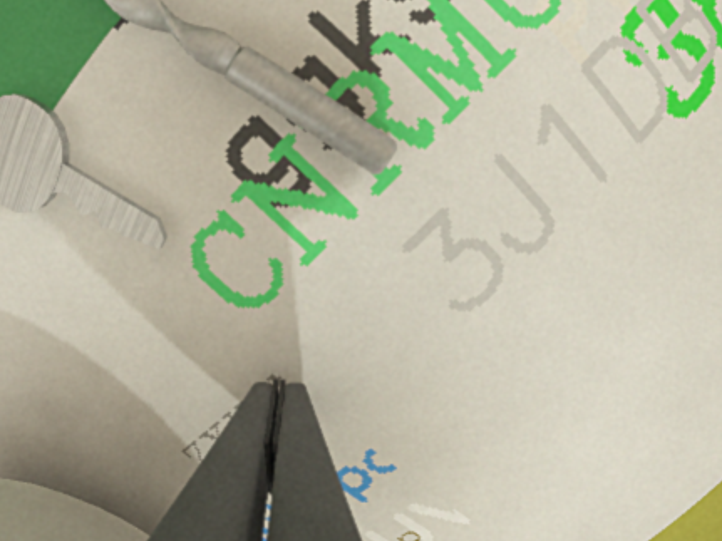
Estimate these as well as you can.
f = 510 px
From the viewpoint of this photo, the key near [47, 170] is 0.09m away.
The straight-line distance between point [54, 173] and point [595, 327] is 0.12m.
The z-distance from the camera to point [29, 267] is 0.10m.
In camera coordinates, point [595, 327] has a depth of 0.11m.
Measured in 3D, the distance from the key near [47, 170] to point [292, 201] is 0.05m.
